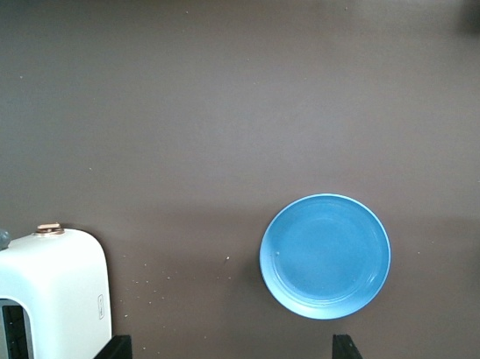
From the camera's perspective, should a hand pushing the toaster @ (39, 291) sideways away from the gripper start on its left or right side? right
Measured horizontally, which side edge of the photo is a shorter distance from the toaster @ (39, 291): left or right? left
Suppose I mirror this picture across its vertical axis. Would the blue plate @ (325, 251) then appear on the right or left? left
